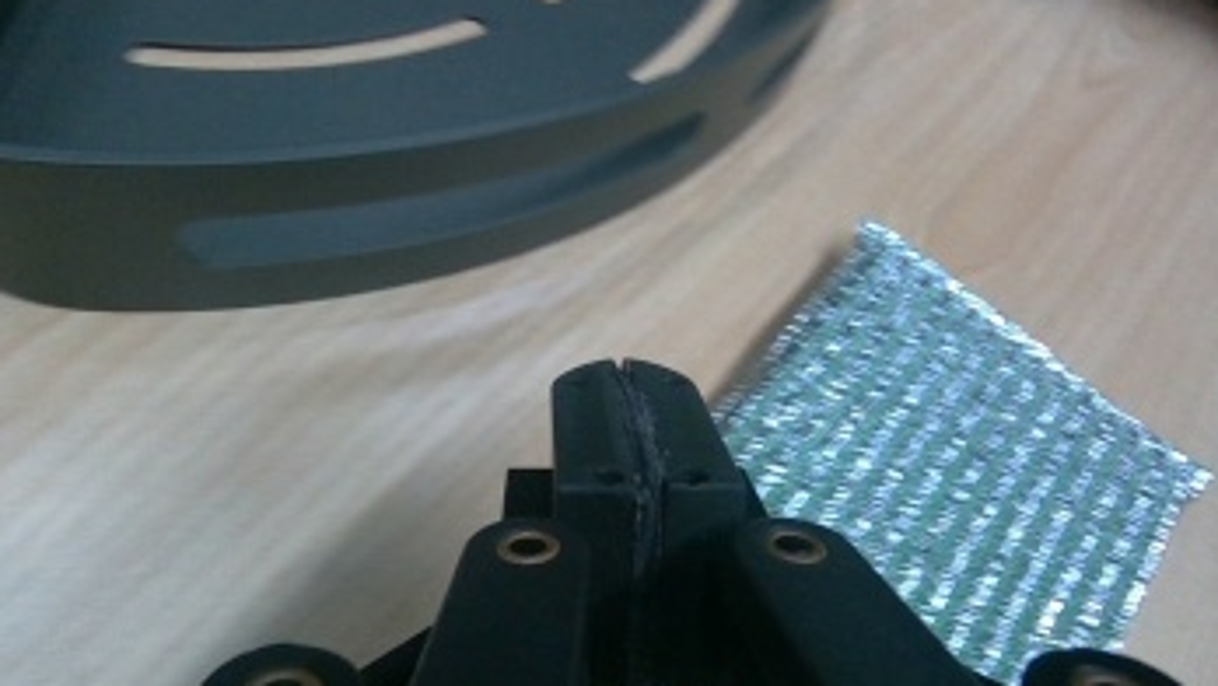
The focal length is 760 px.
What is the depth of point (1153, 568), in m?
0.151
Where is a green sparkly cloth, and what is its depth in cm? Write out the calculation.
Pixel: (918, 435)
Edges: (782, 332), (1136, 607)
Size in the image = sqrt((1136 - 782)**2 + (607 - 332)**2) = 448 px
True size ~ 8.6 cm
Distance from the camera = focal length * true size / size in the image = 760 * 8.6 / 448 = 14.6 cm
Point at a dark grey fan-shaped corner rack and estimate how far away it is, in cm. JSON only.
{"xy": [260, 176], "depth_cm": 12.2}
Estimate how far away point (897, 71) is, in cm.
23.5
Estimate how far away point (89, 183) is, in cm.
11.6
